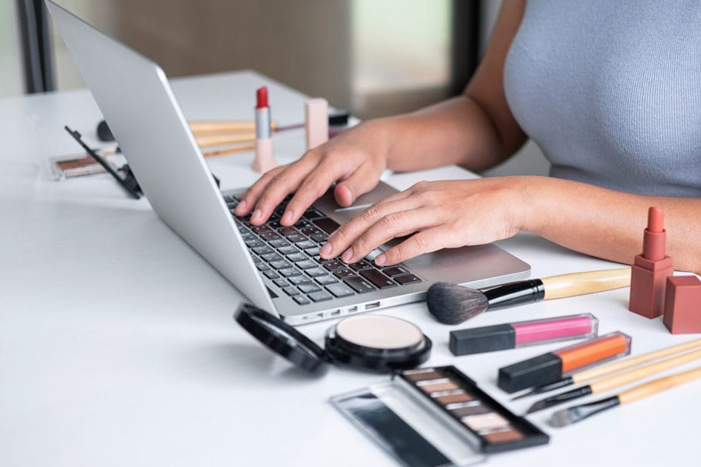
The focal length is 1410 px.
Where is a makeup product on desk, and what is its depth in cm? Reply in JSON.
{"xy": [436, 418], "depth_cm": 92.9}
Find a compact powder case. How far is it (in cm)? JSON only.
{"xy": [341, 341], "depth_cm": 99.2}
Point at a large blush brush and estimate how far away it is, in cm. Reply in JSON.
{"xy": [518, 293], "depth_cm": 109.5}
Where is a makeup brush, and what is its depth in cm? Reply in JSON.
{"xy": [648, 390], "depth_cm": 96.0}
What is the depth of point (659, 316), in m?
1.088
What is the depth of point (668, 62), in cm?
134.9
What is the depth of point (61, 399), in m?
0.963
